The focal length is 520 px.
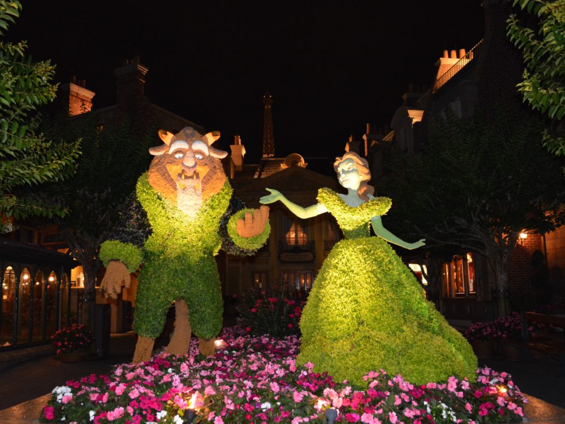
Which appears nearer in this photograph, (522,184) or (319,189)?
(319,189)

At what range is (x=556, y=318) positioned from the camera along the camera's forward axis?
8.58 meters

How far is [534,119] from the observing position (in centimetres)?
1360

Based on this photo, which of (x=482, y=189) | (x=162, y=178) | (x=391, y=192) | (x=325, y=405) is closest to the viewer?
(x=325, y=405)

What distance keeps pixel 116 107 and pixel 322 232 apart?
1477 cm

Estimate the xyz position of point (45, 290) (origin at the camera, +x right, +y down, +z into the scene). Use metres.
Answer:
(-5.91, 1.96, 13.03)

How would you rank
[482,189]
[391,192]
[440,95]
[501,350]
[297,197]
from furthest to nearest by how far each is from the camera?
[297,197], [440,95], [391,192], [482,189], [501,350]

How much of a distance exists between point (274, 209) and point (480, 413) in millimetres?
27665

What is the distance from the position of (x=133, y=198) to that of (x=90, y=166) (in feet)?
22.1

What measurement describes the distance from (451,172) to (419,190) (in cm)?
129

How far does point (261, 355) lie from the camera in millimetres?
7210

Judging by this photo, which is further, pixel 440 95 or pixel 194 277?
pixel 440 95

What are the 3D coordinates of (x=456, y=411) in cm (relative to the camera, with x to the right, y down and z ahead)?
(157, 180, 471)

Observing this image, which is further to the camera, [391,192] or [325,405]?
[391,192]

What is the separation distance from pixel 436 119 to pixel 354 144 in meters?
21.9

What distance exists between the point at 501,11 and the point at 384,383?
18216 millimetres

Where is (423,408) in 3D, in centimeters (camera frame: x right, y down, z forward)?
(125, 174, 463)

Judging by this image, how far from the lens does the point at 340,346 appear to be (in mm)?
5189

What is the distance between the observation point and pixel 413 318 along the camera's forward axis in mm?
5297

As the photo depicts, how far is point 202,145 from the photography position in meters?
6.45

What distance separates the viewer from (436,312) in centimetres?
557

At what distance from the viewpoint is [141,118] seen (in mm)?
24108

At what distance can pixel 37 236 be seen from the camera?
71.0 feet
